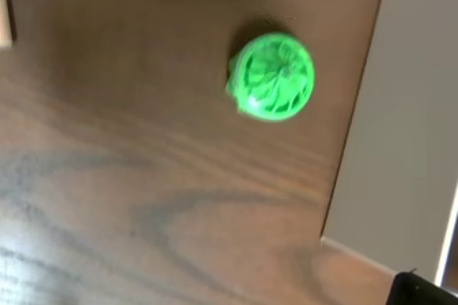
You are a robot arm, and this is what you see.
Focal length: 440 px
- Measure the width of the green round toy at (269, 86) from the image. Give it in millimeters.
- Close to 55 mm.
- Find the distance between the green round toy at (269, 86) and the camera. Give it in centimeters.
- Depth: 26.6 cm.
